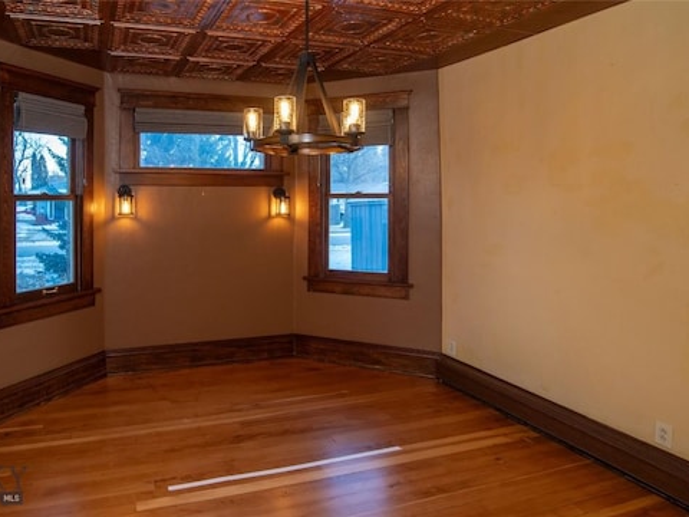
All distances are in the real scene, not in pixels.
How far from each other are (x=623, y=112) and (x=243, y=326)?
12.0 ft

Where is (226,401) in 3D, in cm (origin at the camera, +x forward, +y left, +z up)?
(456, 90, -108)

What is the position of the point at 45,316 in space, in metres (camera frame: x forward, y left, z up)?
(4.44, 2.24, -0.43)

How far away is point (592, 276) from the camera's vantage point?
369 cm

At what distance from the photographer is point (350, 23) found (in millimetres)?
3790

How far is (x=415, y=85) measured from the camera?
516 cm

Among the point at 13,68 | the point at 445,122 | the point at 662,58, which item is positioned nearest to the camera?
the point at 662,58

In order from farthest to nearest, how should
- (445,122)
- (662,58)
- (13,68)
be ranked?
1. (445,122)
2. (13,68)
3. (662,58)

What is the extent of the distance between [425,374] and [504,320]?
107cm

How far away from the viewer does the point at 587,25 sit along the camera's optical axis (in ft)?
12.0

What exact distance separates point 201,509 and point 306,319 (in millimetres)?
2971

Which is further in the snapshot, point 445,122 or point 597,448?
point 445,122

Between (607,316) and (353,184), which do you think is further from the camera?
(353,184)

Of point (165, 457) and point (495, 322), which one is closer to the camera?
point (165, 457)

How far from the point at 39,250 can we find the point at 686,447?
4.35 meters

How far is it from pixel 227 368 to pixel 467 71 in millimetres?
3247

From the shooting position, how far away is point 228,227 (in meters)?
5.54

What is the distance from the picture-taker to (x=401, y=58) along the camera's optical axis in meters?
4.68

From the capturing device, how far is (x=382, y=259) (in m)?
5.44

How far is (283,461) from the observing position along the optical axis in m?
3.52

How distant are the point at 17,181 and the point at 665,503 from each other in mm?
4416

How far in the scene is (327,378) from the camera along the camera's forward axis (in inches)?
205

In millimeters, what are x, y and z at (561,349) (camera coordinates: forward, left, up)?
(3943, -1377, -579)
